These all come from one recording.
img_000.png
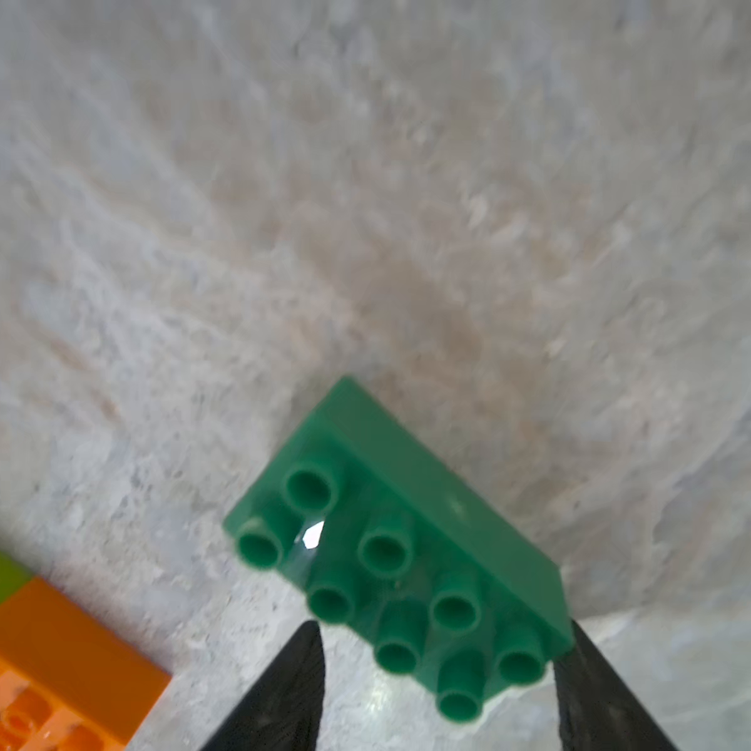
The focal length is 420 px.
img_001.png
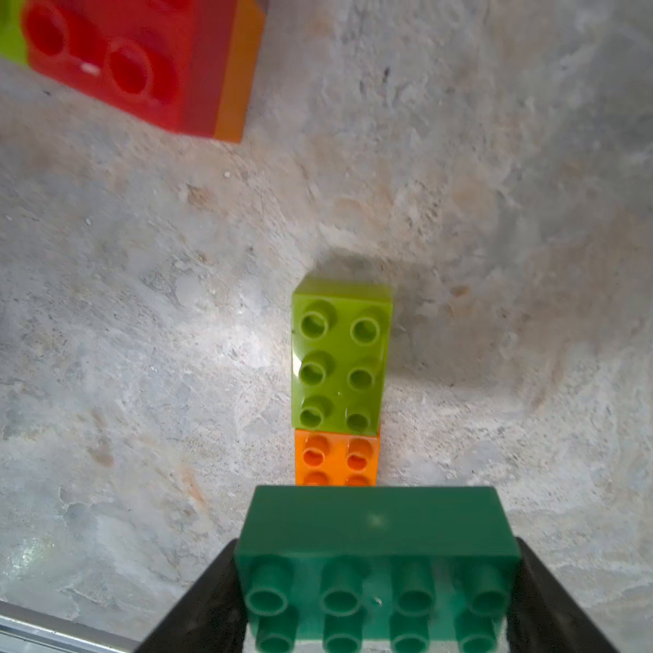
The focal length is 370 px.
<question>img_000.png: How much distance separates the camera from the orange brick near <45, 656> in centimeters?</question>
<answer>11.2</answer>
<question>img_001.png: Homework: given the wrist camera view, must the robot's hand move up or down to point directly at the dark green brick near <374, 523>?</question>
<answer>up</answer>
